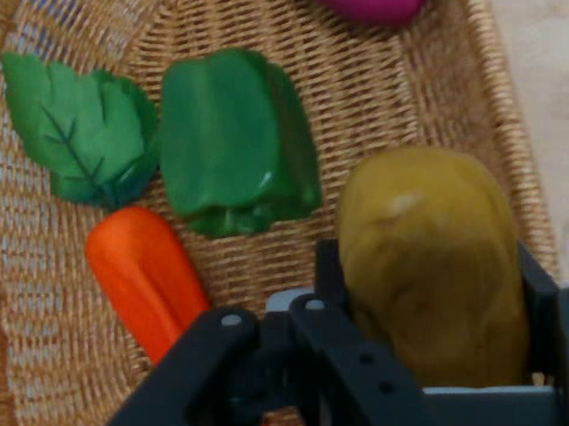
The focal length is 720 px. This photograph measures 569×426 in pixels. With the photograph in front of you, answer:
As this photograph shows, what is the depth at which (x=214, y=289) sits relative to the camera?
1.193ft

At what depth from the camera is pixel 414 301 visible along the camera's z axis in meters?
0.157

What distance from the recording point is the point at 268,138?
30.1cm

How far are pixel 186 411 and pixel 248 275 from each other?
0.245 m

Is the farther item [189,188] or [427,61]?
[427,61]

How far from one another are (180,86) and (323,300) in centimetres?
19.2

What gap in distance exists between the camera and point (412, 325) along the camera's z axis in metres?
0.158

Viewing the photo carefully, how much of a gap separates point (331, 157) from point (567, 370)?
247mm

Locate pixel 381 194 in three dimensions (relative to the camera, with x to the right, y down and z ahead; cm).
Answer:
(2.2, -0.4, 16.3)

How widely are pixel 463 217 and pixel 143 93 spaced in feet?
0.893

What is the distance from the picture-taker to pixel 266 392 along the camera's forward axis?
144 millimetres

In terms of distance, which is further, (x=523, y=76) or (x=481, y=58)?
(x=523, y=76)

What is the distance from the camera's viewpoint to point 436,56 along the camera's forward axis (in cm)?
33.3

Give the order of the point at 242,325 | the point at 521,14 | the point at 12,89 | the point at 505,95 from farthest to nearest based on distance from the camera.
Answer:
the point at 12,89
the point at 521,14
the point at 505,95
the point at 242,325

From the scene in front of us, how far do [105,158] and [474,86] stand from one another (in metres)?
0.187

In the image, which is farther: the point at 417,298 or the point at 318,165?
the point at 318,165

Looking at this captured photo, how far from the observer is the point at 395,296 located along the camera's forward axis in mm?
158

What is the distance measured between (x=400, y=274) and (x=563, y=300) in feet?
0.110

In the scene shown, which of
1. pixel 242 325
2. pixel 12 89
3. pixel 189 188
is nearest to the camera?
pixel 242 325

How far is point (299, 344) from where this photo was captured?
0.141 meters

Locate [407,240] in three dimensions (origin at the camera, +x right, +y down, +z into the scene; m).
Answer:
(0.027, 0.006, 0.156)

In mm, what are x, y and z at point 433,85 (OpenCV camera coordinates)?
(70, -60, 335)

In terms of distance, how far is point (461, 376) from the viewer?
157mm
